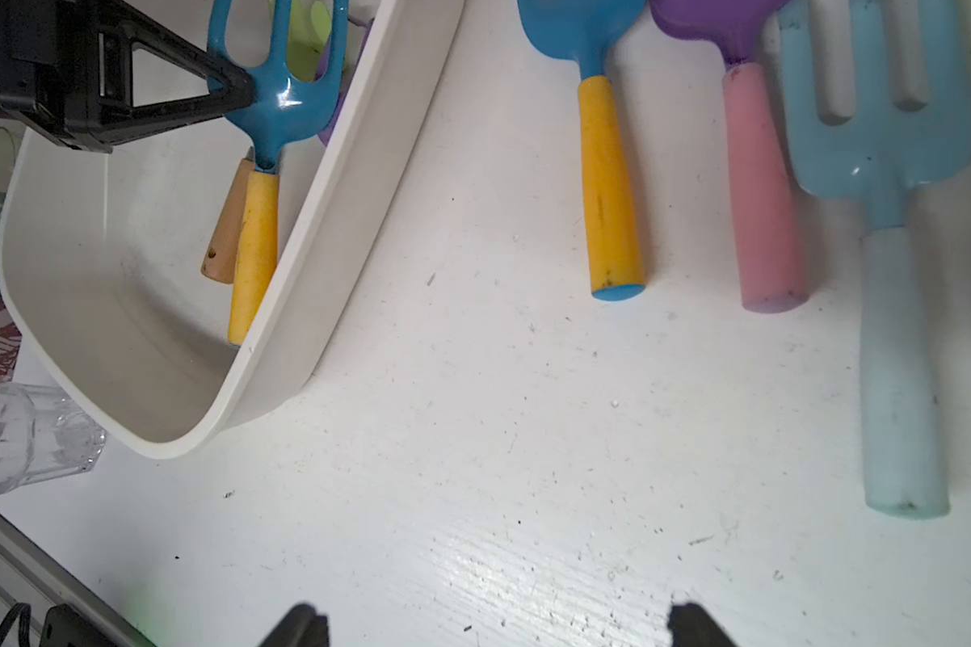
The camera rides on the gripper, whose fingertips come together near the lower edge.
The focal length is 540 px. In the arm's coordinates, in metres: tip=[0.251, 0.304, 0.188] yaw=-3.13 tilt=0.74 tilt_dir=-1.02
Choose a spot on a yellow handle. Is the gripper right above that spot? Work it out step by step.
Yellow handle: pixel (609, 189)
Spot straight below the gripper: (652, 496)
Gap right in the picture ≈ -0.010 m
Gap up in the picture ≈ 0.133 m
Picture right, in the arm's axes = (cos(yaw), sin(yaw)) = (cos(-3.13), sin(-3.13)) = (-1.000, -0.012)
Picture up, in the arm's axes = (-sin(yaw), cos(yaw)) = (0.012, -1.000)
Move = gap right × picture right + gap up × picture up = -0.010 × (-1.000, -0.012) + 0.133 × (0.012, -1.000) = (0.012, -0.133) m
Goal = tip + move = (0.251, 0.304) + (0.012, -0.133) = (0.263, 0.171) m
Length of the move = √(0.012² + (-0.133)²) = 0.134 m
Lined up (within 0.02 m)? 0.134 ≥ 0.02, so no
